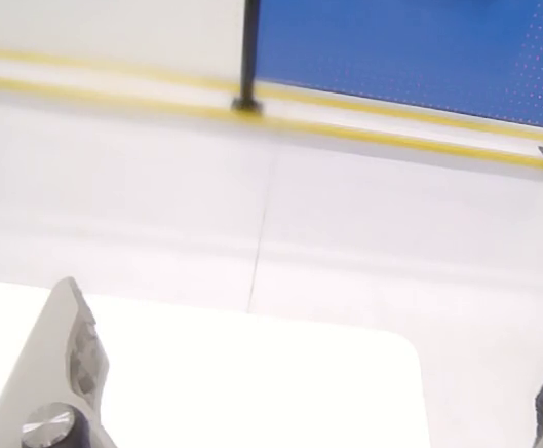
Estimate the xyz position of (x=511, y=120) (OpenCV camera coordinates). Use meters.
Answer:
(1.054, -0.469, 2.077)

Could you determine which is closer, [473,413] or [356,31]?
[473,413]

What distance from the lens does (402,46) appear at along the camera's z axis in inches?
76.95

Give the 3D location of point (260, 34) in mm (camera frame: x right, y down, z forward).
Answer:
(-46, -751, 1999)

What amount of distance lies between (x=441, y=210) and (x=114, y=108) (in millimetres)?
1298

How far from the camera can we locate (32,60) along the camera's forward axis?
87.04 inches

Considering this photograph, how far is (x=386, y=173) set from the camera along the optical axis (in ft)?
5.980

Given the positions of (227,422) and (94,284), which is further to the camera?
(94,284)

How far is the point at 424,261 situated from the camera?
1.497 metres

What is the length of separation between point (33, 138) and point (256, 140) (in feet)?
2.511

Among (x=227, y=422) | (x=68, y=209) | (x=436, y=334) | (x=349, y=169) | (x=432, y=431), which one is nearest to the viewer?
(x=227, y=422)

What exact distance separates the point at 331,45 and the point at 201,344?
1.772 metres

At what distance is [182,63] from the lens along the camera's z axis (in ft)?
6.987

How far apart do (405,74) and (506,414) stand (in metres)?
1.425

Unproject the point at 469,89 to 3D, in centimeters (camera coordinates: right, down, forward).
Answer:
(83.3, -58.0, 202.5)

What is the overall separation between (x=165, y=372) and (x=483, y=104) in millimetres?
2018

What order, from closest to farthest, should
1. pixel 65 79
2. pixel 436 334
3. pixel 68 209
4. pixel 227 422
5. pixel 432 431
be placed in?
pixel 227 422 → pixel 432 431 → pixel 436 334 → pixel 68 209 → pixel 65 79

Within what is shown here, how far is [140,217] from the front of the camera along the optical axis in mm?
1558

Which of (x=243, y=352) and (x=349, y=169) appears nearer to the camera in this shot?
(x=243, y=352)

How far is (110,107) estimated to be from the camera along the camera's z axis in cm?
200.9

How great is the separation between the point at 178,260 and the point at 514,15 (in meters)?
1.562

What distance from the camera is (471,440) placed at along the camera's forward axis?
1.052 m

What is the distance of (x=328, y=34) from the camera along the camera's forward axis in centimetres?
196.4
